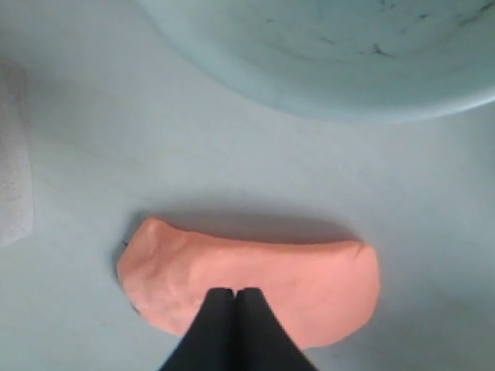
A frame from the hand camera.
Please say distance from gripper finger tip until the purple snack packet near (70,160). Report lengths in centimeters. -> not in frame
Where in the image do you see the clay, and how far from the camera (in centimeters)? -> (309,272), 15.6 cm
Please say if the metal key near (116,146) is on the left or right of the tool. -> not found
